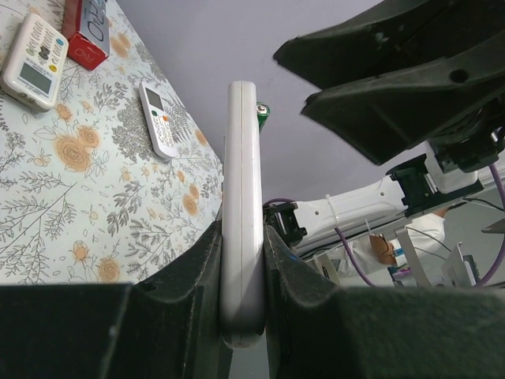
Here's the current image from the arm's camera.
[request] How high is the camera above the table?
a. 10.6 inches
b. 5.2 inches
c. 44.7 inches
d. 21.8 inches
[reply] a. 10.6 inches
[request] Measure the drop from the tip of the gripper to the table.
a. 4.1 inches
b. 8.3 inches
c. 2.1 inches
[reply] b. 8.3 inches
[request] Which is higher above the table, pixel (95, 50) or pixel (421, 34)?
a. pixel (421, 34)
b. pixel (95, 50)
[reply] a. pixel (421, 34)
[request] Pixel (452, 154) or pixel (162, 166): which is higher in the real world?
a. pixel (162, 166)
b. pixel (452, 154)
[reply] b. pixel (452, 154)
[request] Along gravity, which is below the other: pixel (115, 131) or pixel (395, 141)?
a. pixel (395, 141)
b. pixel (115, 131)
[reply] b. pixel (115, 131)
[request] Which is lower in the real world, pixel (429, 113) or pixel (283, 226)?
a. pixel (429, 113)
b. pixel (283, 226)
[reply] b. pixel (283, 226)
